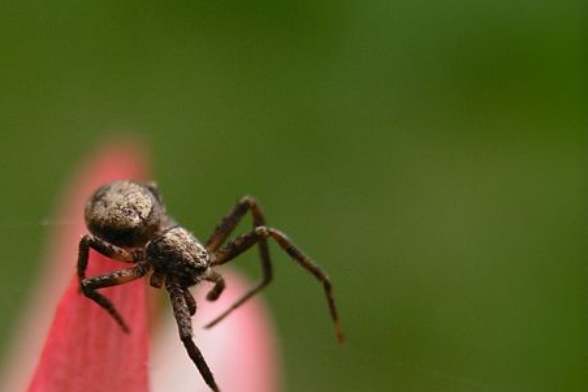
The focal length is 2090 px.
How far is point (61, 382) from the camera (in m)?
0.090
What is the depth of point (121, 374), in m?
0.090
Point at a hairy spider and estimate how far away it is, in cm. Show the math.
Location: (176, 255)
Endpoints: (85, 235), (332, 297)
Apparent size = √((332 − 85)² + (297 − 235)²) = 255 px
Real size ≈ 1.2 cm
Distance = focal length × real size ÷ apparent size = 2090 × 1.2 ÷ 255 = 9.8 cm
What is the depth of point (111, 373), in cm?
9.0
